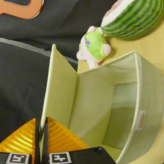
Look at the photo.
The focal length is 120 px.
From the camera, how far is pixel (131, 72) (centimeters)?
That's 30.6 centimeters.
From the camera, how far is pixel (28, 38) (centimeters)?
That's 79.4 centimeters.
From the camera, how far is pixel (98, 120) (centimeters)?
That's 35.9 centimeters.
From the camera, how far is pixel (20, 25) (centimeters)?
That's 66.9 centimeters.
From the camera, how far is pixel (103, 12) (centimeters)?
That's 57.4 centimeters.
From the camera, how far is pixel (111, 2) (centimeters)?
That's 50.3 centimeters.
